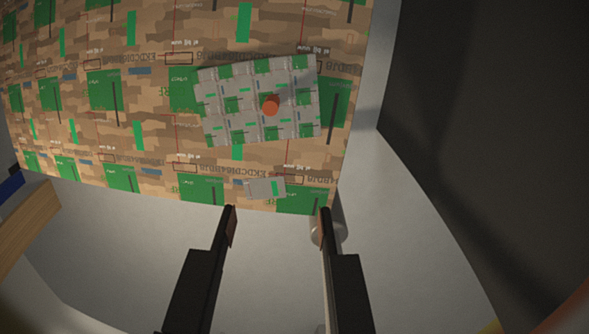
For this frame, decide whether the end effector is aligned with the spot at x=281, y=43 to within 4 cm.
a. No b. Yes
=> a
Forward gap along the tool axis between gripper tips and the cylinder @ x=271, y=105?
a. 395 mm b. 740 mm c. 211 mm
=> c
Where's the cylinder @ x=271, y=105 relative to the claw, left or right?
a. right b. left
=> b
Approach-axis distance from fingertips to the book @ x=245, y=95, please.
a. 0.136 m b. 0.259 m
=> b
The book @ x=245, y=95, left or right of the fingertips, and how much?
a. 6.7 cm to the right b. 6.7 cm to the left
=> b
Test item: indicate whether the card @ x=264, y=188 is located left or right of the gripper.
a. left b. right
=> a
